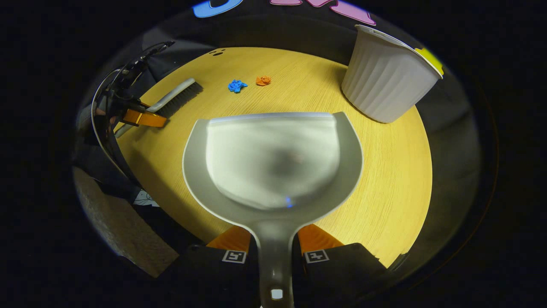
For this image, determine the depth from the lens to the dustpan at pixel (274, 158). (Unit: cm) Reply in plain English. The depth of the dustpan at pixel (274, 158) is 17.3 centimeters.
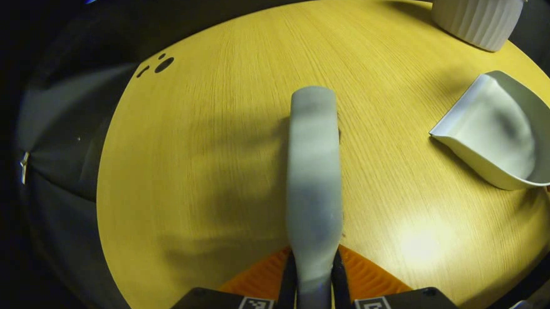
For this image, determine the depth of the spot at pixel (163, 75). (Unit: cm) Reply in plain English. The depth of the spot at pixel (163, 75) is 35.0 centimeters.
